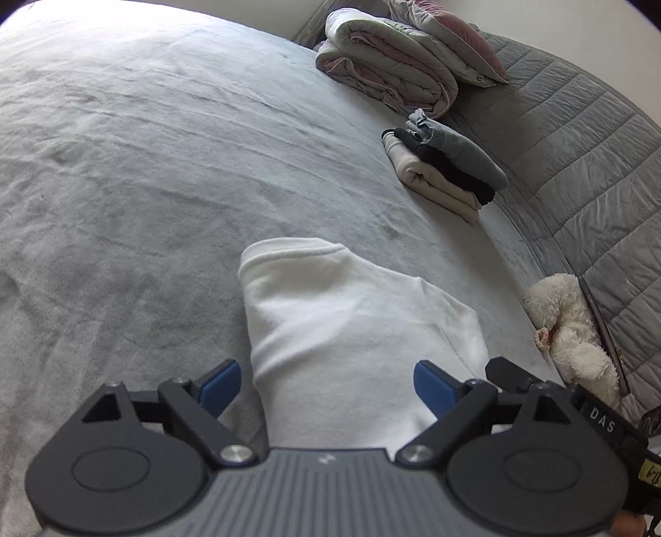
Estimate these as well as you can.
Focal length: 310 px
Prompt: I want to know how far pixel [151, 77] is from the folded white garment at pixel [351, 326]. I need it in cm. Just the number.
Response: 44.6

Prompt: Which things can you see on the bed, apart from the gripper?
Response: White garment, stack of folded clothes, bundled quilt, pillow, white plush toy

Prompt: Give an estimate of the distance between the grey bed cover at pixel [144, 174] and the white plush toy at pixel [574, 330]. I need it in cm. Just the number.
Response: 66.4

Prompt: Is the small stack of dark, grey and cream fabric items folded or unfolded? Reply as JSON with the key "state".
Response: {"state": "folded"}

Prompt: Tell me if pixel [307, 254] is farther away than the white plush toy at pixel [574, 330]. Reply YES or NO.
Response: NO

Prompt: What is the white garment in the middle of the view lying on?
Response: It is lying on a grey bed cover.

